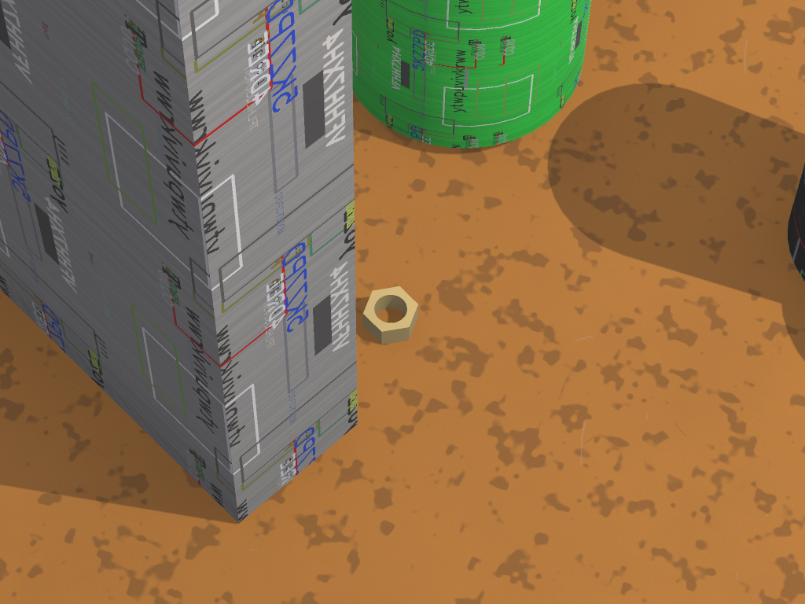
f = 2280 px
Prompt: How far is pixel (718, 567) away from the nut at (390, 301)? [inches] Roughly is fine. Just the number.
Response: 5

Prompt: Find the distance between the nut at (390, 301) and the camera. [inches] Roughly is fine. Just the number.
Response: 30

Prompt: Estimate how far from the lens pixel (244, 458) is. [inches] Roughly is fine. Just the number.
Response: 27

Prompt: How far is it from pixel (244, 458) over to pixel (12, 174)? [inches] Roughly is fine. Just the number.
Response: 4

